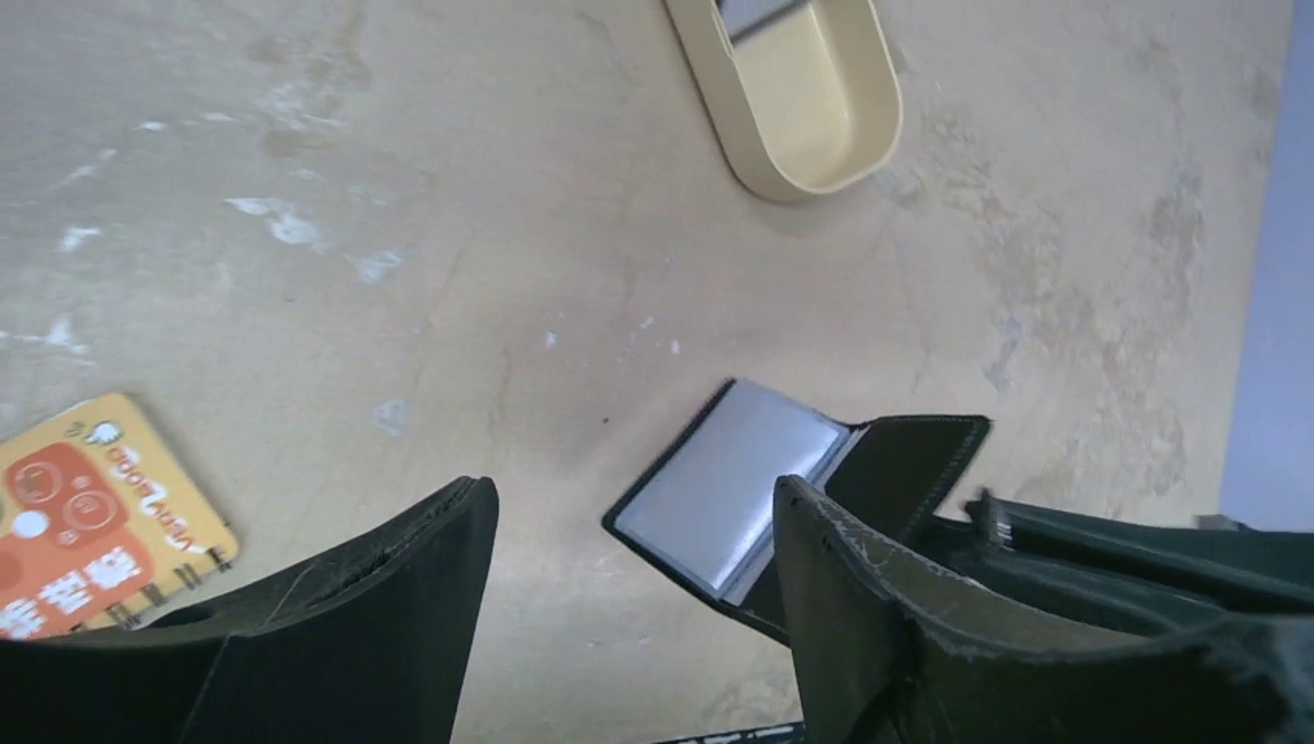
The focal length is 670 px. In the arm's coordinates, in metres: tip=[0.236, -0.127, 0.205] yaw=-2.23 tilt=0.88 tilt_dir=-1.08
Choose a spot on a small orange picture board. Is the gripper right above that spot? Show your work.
Small orange picture board: at (116, 535)
Going straight down, the gripper lands at: (468, 411)
Offset right in the picture ≈ -0.136 m
Offset up in the picture ≈ -0.042 m
Picture right, in the arm's axes = (cos(yaw), sin(yaw)) = (cos(-2.23), sin(-2.23)) = (-0.612, -0.790)
Picture up, in the arm's axes = (-sin(yaw), cos(yaw)) = (0.790, -0.612)
Move = offset right · picture right + offset up · picture up = -0.136 · (-0.612, -0.790) + (-0.042) · (0.790, -0.612) = (0.050, 0.133) m
Target = tip + move = (0.236, -0.127) + (0.050, 0.133) = (0.286, 0.006) m
Distance to move = √(0.050² + 0.133²) = 0.142 m
Lined up (within 0.02 m)? 0.142 ≥ 0.02, so no
